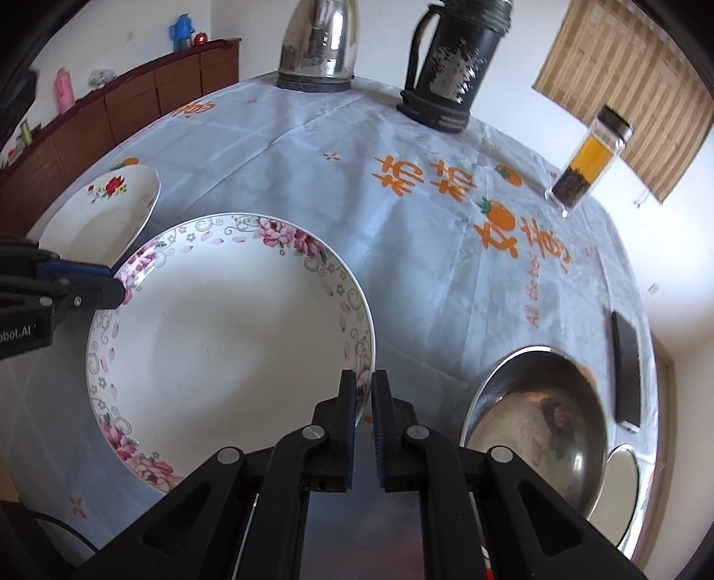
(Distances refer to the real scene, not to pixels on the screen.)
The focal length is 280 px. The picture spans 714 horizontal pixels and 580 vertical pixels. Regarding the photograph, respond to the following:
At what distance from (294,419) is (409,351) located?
89 mm

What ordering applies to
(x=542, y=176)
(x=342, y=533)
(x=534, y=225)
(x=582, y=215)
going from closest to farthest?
1. (x=342, y=533)
2. (x=534, y=225)
3. (x=582, y=215)
4. (x=542, y=176)

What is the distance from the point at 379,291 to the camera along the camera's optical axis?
201mm

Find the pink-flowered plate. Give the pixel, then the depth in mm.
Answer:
[232,330], 157 mm

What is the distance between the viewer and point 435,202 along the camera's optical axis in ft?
0.885

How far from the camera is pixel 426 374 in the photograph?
17.6 cm

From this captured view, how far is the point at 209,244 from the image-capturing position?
16.5 centimetres

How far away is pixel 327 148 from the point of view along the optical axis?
0.288 meters

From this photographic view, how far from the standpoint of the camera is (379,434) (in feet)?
0.260

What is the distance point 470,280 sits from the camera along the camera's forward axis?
8.89 inches

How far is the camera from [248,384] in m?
0.143

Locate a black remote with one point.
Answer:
[625, 370]

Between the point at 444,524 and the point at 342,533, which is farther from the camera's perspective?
the point at 342,533

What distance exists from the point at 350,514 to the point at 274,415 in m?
0.073

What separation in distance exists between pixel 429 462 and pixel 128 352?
0.580 ft

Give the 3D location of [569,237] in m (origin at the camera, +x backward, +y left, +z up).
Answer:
(-0.319, -0.320, 0.107)

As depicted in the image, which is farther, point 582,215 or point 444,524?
point 582,215

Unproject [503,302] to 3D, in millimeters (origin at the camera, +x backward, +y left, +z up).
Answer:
(-222, -129, 4)

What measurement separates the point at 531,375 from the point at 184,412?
0.673ft

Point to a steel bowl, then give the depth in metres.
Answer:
[535, 423], 0.144 metres
